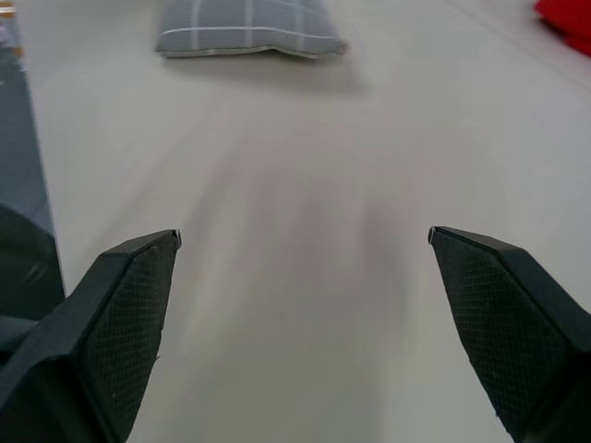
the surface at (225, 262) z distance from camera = 165 mm
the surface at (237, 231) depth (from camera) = 175 mm
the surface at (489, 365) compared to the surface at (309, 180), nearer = The surface at (489, 365)
